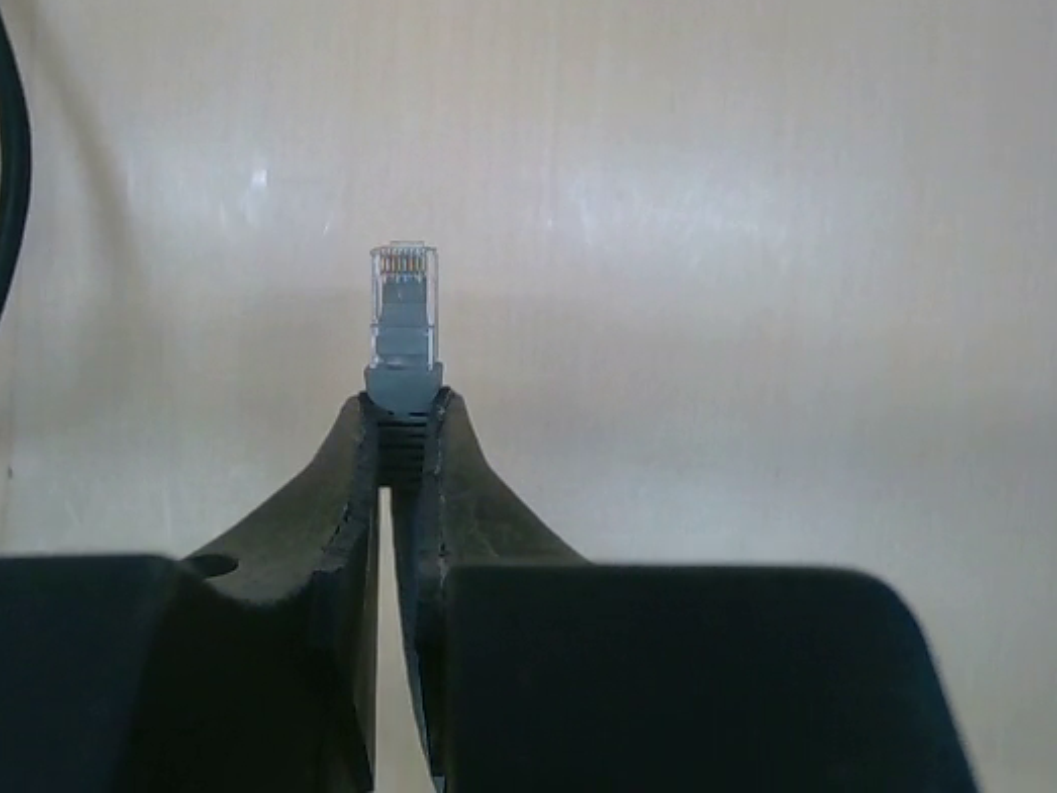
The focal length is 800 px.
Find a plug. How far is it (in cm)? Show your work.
Position in the image: (407, 308)
Endpoints: (370, 328), (437, 328)
Apparent span = 437 - 370 = 67 px
Real span ≈ 1.1 cm
Distance from the camera = focal length × real span / apparent span = 800 × 1.1 / 67 = 13.1 cm
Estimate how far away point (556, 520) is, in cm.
21.0
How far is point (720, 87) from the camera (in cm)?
21.2
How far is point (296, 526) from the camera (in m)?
0.09
